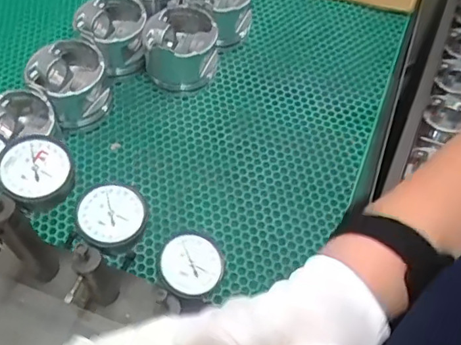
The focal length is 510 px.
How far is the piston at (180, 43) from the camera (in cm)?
72.3
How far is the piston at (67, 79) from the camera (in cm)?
68.9
